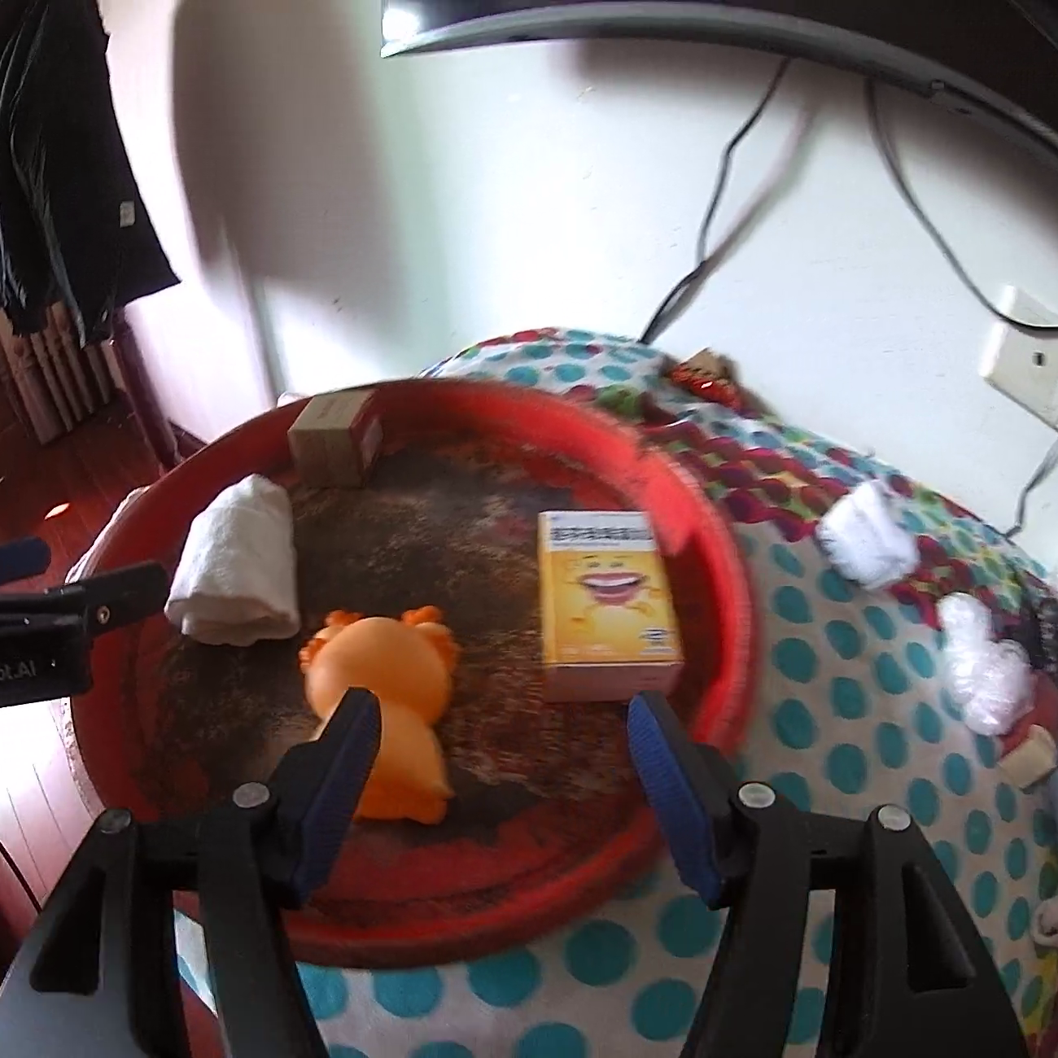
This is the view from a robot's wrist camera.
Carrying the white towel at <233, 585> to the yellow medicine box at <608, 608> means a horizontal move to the right in the frame.
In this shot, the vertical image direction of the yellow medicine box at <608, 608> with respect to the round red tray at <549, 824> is up.
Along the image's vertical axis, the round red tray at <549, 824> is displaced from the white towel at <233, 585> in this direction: down.
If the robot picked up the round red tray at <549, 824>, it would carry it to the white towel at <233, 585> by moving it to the left in the frame.
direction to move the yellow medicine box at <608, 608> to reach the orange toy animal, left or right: left
